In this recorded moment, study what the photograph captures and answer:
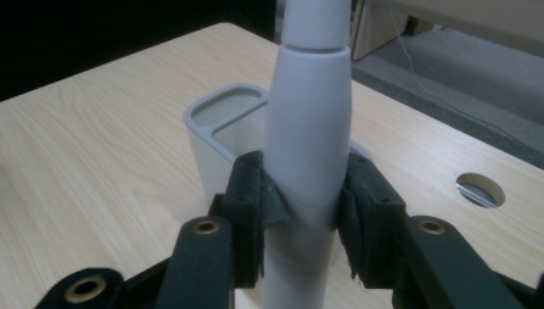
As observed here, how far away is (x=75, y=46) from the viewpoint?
94.8 cm

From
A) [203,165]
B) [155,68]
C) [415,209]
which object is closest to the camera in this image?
[203,165]

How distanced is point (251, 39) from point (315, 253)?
0.553 metres

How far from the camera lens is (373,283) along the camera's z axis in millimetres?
79

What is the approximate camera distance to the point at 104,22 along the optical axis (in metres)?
0.981

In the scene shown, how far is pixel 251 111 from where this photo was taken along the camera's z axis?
0.263 metres

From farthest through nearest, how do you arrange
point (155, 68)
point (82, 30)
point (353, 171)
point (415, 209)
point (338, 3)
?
1. point (82, 30)
2. point (155, 68)
3. point (415, 209)
4. point (353, 171)
5. point (338, 3)

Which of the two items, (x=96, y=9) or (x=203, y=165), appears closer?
(x=203, y=165)

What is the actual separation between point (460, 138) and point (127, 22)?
1.057 m

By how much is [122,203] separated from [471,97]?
70.84 inches

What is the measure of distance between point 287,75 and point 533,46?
1.635 m

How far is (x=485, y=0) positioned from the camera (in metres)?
1.275

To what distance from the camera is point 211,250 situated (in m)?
0.062

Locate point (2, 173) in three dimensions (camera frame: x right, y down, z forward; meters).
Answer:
(-0.308, 0.021, 0.351)

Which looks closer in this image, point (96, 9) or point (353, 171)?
point (353, 171)

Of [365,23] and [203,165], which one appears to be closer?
[203,165]

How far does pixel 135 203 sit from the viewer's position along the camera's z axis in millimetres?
325

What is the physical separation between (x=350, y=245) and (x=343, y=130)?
0.031 m

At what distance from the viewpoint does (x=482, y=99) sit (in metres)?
1.603

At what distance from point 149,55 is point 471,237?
539 mm

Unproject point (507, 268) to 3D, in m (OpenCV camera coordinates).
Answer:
(0.215, 0.104, 0.284)

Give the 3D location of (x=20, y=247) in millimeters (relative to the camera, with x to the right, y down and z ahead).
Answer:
(-235, 87, 289)

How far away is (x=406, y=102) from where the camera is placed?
1.578 meters
